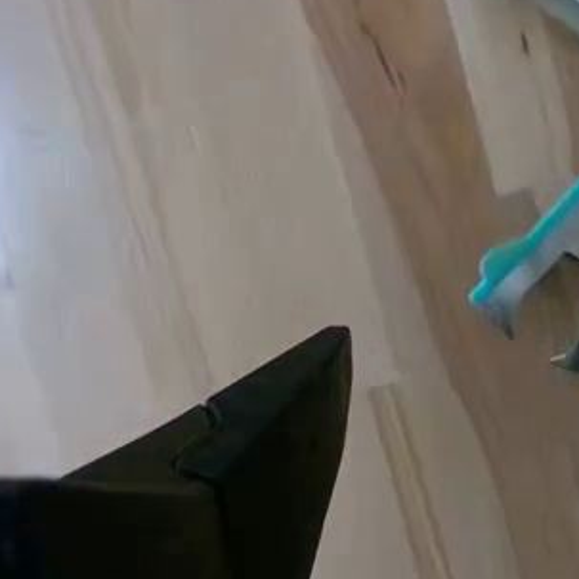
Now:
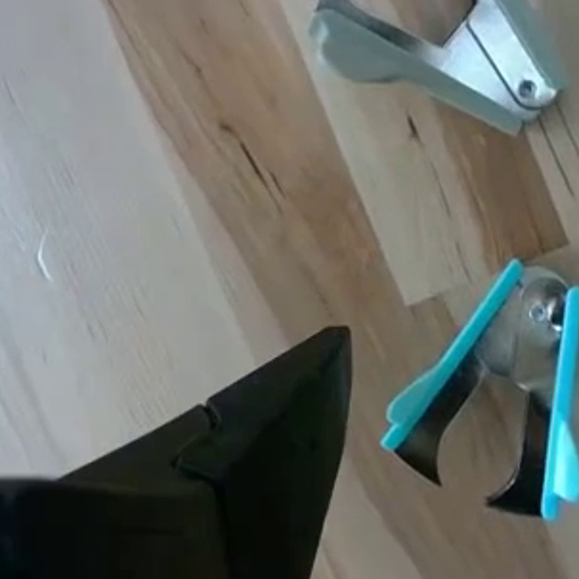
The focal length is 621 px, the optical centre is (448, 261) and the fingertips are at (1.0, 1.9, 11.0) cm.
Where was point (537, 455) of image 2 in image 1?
out of view
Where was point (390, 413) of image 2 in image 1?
[482, 266]
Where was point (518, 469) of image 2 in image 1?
out of view
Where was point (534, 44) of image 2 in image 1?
out of view
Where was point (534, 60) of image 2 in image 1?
out of view
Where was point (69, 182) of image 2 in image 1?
[227, 69]
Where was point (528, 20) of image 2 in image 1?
out of view
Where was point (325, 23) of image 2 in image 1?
out of view
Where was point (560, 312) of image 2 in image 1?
out of view
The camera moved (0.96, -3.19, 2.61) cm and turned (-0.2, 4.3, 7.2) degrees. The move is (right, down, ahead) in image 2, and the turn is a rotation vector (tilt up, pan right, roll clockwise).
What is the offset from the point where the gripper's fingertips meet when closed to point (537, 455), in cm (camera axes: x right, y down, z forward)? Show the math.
Match in image 1: out of view, so can't triangulate
Depth by eye ≈ 14.0 cm
Right of the camera = (x - centre x) × depth / focal length = (537 - 448) × 14.0 / 621 = 2.0 cm
Down from the camera = (y - centre y) × depth / focal length = (455 - 261) × 14.0 / 621 = 4.4 cm
From the fingertips = (right, down, depth) - fingertips = (2.0, 4.4, 14.0) - (1.0, 1.9, 11.0) = (1.0, 2.5, 3.0) cm
Would closing now pinch that exact spot? no
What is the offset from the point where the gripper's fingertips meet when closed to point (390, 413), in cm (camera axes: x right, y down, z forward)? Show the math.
Match in image 1: (482, 266)
Lens distortion: small
With the camera's turn undone = (482, 266) rotated by (0.2, -4.3, -7.2) degrees = (436, 262)
Shift in y = 262 - 413 = -151 px
Pixels from centre = 262 - 261 = 1 px
Depth = (focal length × move down - pixels from centre × move ahead) / shift = (621 × (-3.19) - 1 × 2.61) / (-151) = (-1980.99 - 2.61) / (-151) = -1983.6 / (-151) = 13.1 cm
Right of the camera = (x - centre x) × depth / focal length = (390 - 448) × 13.1 / 621 = -1.2 cm
Down from the camera = (y - centre y) × depth / focal length = (413 - 261) × 13.1 / 621 = 3.2 cm
From the fingertips = (right, down, depth) - fingertips = (-1.2, 3.2, 13.1) - (1.0, 1.9, 11.0) = (-2.2, 1.3, 2.1) cm
Would closing now pinch that exact spot? no
